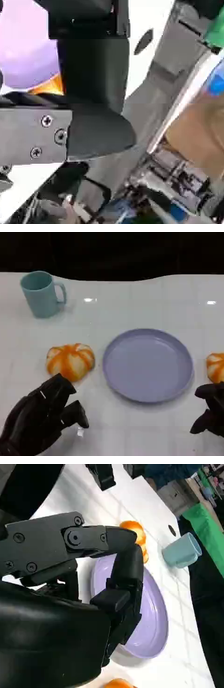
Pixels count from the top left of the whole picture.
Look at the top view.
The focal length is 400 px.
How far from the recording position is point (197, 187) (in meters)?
5.96

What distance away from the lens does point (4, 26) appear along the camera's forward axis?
13.14 inches

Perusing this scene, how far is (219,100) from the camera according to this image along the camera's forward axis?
1460mm

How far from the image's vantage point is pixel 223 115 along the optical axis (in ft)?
4.74

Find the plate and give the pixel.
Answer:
[18,51]

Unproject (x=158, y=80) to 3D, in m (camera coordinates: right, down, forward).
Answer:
(0.151, -0.107, 1.342)

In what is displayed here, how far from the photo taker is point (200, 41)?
1043 mm

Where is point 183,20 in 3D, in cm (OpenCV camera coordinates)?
(18.0, -23.5, 101.5)

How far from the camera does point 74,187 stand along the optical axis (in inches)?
81.05

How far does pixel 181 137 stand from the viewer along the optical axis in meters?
1.45

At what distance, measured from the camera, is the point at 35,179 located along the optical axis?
2.355 feet
